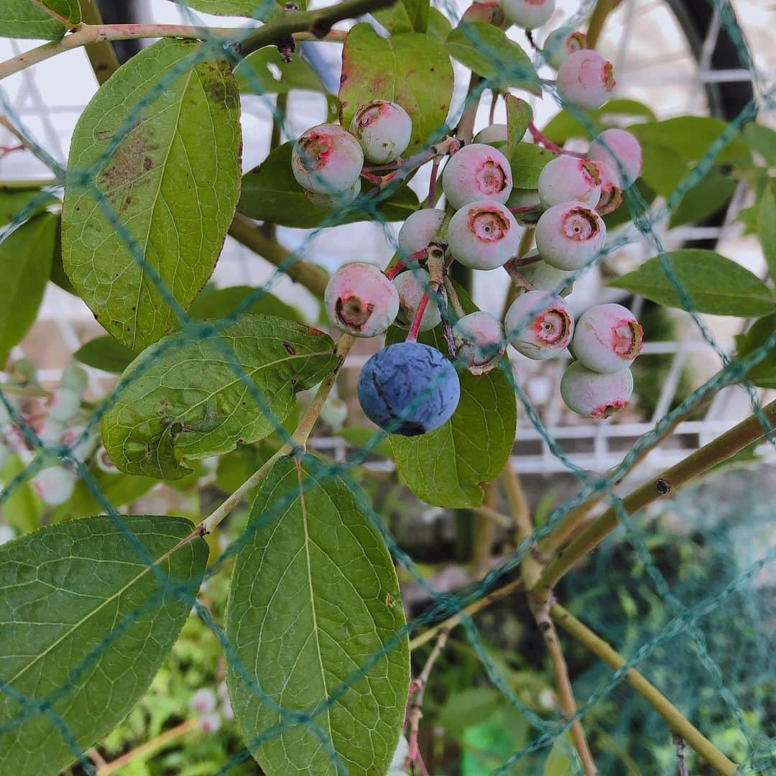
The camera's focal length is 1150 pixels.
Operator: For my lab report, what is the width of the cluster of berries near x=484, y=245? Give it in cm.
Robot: 6.0 centimeters
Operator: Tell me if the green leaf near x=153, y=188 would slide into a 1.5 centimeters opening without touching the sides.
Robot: No
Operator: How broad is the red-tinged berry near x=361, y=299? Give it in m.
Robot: 0.012 meters
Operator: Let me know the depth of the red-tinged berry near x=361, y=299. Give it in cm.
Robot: 17.6 centimeters
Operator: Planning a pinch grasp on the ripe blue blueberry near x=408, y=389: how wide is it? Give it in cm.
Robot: 1.6 centimeters
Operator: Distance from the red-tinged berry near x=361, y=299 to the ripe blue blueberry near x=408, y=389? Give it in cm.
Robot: 1.5 centimeters
